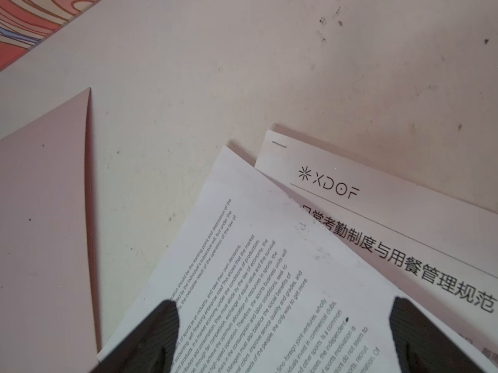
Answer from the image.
**Question:** need to line the fingers up with the heading at pixel (x=431, y=274), which way, left or right?
**Answer:** right

**Question:** I'd like the distance from the camera to the heading at pixel (x=431, y=274). Give it in cm. Number only.
**Answer:** 15.0

**Question:** How much do the fingers need to go left or right to get in line with the English text page at pixel (x=265, y=276) (cm)? Number only. Positive means left.
**Answer:** 1.0

**Question:** how far is the English text page at pixel (x=265, y=276) in front of gripper along the direction its pointing
Give it in cm. Number only.
**Answer:** 7.5

